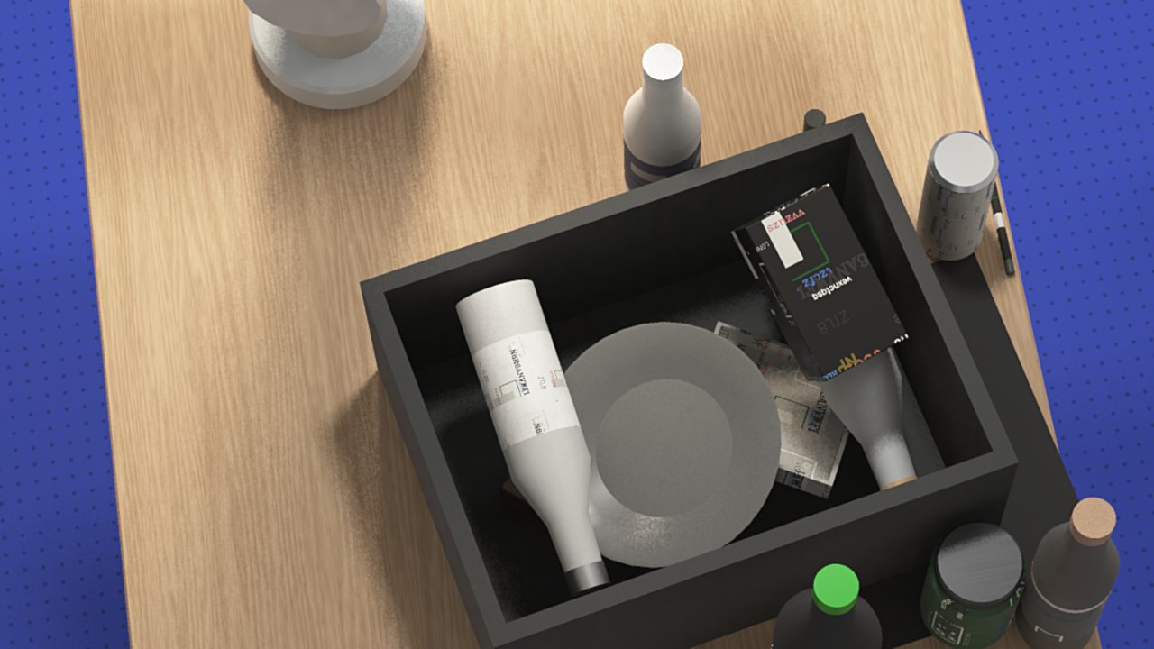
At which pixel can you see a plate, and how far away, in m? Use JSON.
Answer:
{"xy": [673, 441], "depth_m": 2.387}

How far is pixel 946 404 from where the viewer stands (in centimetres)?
240.8

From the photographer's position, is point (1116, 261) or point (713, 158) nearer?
point (713, 158)

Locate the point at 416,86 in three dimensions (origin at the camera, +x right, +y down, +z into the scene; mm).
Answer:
(-132, -195, 2627)

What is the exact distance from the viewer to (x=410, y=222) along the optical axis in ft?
8.46

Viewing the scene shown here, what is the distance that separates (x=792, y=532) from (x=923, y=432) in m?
0.24

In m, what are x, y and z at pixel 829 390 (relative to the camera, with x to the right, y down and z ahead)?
(0.190, 0.050, 2.413)

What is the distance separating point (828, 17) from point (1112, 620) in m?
0.92

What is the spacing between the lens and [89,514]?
336.6cm

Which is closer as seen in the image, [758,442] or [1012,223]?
[758,442]

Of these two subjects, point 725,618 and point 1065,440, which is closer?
point 725,618

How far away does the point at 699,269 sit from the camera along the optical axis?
2.54 m

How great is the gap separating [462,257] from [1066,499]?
507mm

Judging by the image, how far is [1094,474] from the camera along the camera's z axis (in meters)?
3.36

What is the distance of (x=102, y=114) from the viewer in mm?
2623

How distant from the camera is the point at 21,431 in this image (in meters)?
3.40

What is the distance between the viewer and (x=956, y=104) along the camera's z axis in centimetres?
261.0

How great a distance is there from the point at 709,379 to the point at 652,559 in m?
0.14
